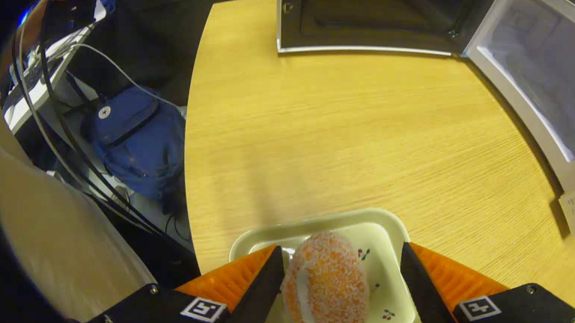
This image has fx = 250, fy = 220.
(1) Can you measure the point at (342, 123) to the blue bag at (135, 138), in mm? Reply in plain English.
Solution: The point at (342, 123) and the blue bag at (135, 138) are 689 mm apart.
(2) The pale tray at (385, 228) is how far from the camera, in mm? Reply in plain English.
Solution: The pale tray at (385, 228) is at a depth of 204 mm.
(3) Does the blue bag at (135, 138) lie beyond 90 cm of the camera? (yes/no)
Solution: No
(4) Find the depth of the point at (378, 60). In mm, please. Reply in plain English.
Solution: The point at (378, 60) lies at roughly 323 mm from the camera.
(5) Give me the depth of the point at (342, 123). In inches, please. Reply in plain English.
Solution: In this image, the depth of the point at (342, 123) is roughly 10.4 in.
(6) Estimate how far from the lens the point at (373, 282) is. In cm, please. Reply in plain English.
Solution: Measured from the camera, the point at (373, 282) is 18.3 cm away.
